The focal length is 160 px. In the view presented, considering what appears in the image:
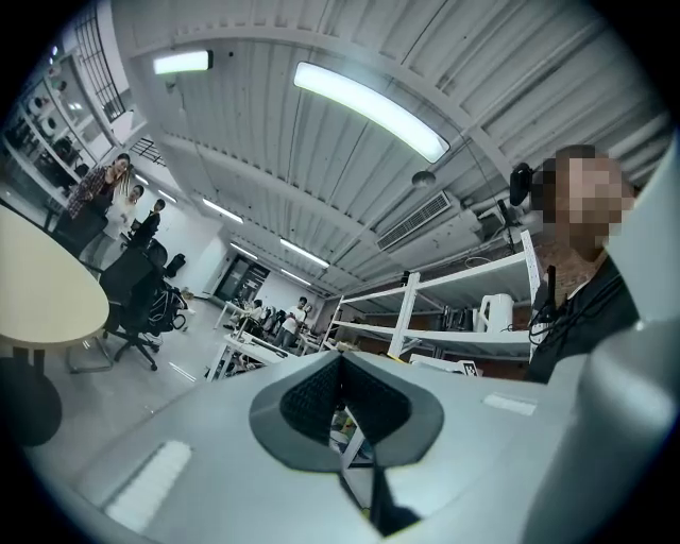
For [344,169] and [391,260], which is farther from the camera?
[391,260]

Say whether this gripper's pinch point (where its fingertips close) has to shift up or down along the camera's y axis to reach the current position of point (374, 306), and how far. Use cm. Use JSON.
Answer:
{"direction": "down", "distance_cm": 54.2}

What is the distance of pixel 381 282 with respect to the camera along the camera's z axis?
333.0cm

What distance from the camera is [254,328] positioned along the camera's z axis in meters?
2.596

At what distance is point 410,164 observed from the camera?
1375 mm

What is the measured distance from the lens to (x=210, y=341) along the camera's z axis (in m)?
2.631

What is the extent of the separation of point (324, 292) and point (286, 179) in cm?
400.4

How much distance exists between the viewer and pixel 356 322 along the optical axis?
96.62 inches

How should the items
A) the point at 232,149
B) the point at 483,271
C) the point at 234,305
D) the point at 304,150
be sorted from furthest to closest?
1. the point at 234,305
2. the point at 232,149
3. the point at 304,150
4. the point at 483,271

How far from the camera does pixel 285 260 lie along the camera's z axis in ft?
17.668

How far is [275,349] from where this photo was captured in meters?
1.638

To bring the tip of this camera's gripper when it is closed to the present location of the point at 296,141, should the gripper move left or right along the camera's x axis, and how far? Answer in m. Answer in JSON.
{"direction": "left", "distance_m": 0.522}

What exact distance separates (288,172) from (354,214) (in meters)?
1.168

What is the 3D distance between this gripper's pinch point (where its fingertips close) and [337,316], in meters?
3.183

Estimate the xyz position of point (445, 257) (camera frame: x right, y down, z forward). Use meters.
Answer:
(1.387, -0.161, 1.887)

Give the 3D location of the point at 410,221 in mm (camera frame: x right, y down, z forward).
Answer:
(830, -571, 1761)

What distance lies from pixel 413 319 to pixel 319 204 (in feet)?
7.177

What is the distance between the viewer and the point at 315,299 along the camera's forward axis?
5577 mm

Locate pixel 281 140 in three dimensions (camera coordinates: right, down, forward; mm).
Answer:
(-737, -1614, 1618)

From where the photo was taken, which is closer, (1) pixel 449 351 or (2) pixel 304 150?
(1) pixel 449 351

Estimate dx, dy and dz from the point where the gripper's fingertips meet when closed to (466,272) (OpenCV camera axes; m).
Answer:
(0.844, -0.035, 0.806)

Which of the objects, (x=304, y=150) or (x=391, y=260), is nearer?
(x=304, y=150)

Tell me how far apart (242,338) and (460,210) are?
252.1 cm

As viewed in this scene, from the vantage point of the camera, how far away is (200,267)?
4421 millimetres

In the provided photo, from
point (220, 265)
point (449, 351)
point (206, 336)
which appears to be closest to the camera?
point (449, 351)

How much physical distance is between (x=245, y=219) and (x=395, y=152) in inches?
164.24

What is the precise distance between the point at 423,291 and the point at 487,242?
2.895 feet
